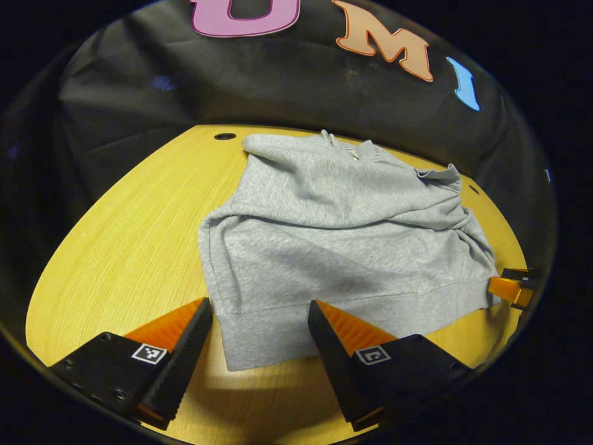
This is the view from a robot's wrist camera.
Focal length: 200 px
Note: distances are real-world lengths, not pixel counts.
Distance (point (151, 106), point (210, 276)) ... 58 cm
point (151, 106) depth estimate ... 35 cm
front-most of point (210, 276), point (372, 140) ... point (210, 276)
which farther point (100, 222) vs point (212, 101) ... point (212, 101)
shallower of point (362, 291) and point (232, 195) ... point (362, 291)
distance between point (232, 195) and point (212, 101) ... 43 cm
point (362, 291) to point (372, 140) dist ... 55 cm
